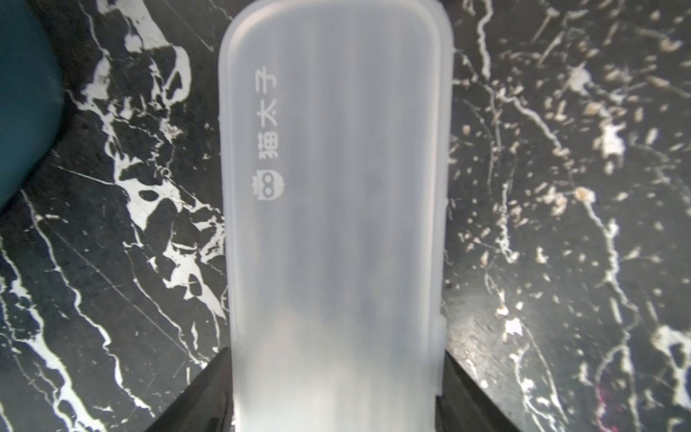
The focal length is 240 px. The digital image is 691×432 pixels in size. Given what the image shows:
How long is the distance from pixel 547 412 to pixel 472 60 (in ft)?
0.41

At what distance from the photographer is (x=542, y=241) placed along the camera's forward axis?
0.284 feet

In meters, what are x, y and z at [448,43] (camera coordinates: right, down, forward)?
(0.039, -0.056, 0.084)

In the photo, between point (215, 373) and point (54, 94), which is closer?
point (215, 373)

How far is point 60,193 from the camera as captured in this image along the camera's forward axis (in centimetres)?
11.3

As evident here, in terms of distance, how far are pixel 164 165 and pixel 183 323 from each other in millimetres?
66

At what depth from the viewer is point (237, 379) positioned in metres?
0.09

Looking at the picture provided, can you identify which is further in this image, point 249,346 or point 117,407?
point 117,407

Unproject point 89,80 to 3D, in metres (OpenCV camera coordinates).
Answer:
(-0.106, -0.056, 0.104)

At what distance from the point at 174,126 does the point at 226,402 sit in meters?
0.10

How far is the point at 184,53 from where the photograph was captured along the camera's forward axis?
9.7cm

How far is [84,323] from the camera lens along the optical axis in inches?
4.69

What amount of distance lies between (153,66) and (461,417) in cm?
16.1

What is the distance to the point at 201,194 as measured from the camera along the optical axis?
102mm

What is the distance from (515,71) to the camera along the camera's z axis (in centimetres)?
8.2

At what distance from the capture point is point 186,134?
0.10m

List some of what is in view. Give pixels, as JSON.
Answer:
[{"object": "frosted white pencil case", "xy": [332, 187]}]
